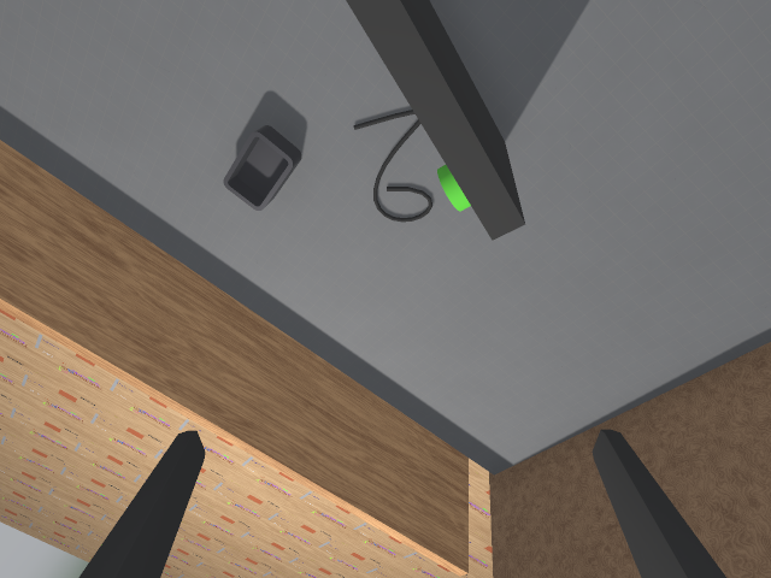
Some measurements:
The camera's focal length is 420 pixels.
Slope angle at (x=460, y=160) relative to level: 0 deg
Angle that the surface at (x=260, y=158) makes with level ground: 0 deg
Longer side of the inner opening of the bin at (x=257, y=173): 2.9 inches
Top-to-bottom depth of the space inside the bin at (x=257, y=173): 1.0 inches
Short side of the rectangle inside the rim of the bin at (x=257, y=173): 1.8 inches
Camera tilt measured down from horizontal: 55 deg
